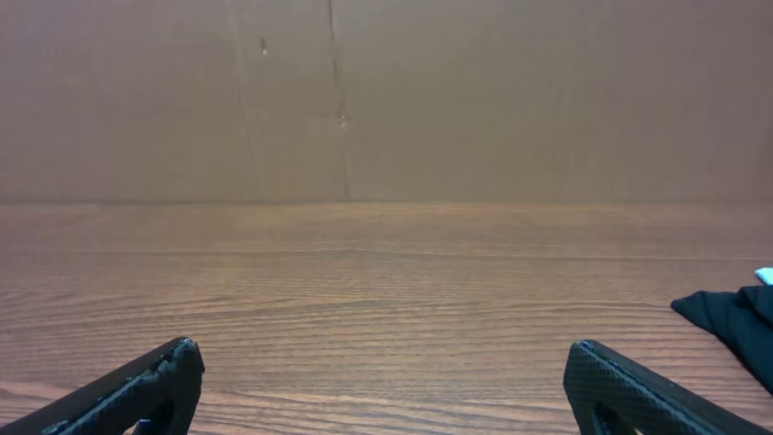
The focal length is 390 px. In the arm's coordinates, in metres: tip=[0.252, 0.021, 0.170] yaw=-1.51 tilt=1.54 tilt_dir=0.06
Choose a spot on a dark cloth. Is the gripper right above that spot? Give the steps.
Dark cloth: pixel (733, 314)
Spot straight below the gripper: below the picture
Gap right in the picture ≈ 0.297 m
Gap up in the picture ≈ 0.197 m
Picture right, in the arm's axes = (cos(yaw), sin(yaw)) = (cos(-1.51), sin(-1.51)) = (0.061, -0.998)
Picture up, in the arm's axes = (-sin(yaw), cos(yaw)) = (0.998, 0.061)
Move = gap right × picture right + gap up × picture up = 0.297 × (0.061, -0.998) + 0.197 × (0.998, 0.061) = (0.215, -0.284) m
Target = tip + move = (0.252, 0.021) + (0.215, -0.284) = (0.467, -0.263) m
Length of the move = √(0.215² + (-0.284)²) = 0.356 m
Lined up (within 0.02 m)? 0.356 ≥ 0.02, so no
